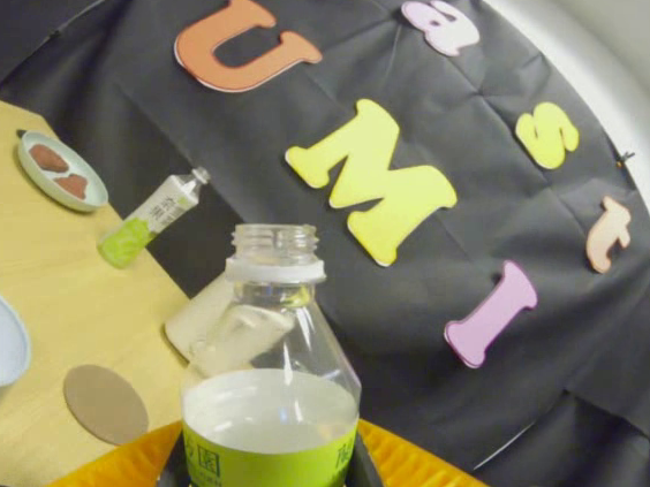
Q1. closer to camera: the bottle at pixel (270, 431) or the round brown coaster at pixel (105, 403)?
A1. When the bottle at pixel (270, 431) and the round brown coaster at pixel (105, 403) are compared by distance to the camera, the closer is the bottle.

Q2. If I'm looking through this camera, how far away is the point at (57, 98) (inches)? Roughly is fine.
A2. The distance between the lens and the point at (57, 98) is 25 inches.

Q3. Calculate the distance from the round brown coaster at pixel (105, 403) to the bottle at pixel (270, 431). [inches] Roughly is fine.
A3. Taking depth into account, the round brown coaster at pixel (105, 403) and the bottle at pixel (270, 431) are 11 inches apart.

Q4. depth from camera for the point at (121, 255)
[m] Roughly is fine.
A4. From the viewpoint of this photo, the point at (121, 255) is 0.49 metres away.

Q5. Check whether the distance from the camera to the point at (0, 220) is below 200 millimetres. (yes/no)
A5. no

